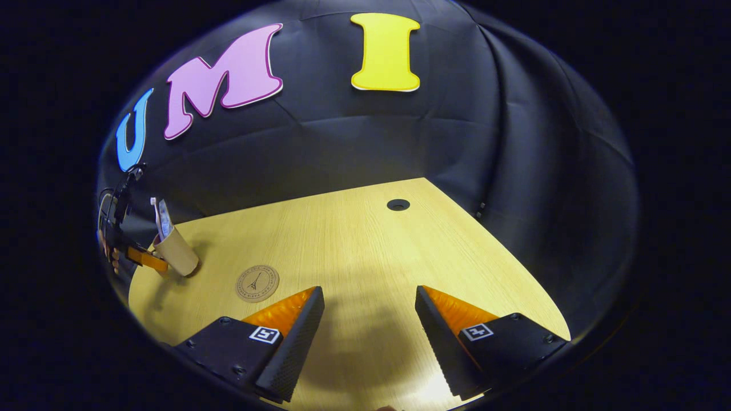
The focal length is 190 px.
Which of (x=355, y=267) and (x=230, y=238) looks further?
(x=230, y=238)

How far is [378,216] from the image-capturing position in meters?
0.40

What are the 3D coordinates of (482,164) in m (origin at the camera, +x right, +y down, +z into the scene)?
(0.360, -0.162, 0.473)

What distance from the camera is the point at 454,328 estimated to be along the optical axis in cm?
7.5

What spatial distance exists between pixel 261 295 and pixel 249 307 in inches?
1.32

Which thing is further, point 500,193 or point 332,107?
point 500,193

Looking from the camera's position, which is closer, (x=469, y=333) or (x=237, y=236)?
(x=469, y=333)

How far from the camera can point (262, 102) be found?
0.29 metres

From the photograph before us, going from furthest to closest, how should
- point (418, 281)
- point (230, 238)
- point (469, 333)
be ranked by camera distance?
point (230, 238) → point (418, 281) → point (469, 333)

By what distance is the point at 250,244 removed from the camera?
13.54 inches

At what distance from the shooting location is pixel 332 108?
1.147 feet

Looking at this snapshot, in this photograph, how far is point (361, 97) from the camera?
345 mm

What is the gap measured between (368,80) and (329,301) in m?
0.48

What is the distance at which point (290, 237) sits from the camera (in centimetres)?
35.8

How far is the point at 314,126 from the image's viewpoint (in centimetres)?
37.2

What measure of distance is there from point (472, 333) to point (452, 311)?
34 mm

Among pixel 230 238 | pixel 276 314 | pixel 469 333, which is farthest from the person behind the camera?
pixel 230 238

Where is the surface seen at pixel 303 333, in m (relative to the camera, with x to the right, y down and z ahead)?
(-0.037, 0.083, 0.082)

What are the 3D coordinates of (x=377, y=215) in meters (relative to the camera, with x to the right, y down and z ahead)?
(0.025, 0.012, 0.396)

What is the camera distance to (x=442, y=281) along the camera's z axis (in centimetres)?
22.6

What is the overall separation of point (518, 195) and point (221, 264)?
773 mm

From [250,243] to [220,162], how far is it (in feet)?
0.85

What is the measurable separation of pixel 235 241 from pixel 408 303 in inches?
15.83
